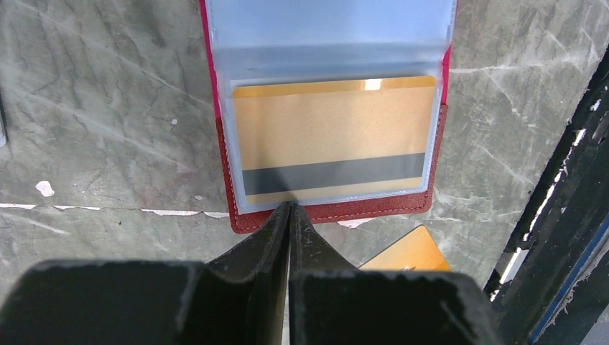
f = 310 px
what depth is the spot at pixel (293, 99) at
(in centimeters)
approximately 12.5 cm
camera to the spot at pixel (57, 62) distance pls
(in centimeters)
approximately 11.1 cm
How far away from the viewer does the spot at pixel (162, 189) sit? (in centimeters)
approximately 13.8 cm
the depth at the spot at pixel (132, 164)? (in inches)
approximately 5.2 in
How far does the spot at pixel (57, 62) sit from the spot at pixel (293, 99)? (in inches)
approximately 3.4 in
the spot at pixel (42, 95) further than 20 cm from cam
no
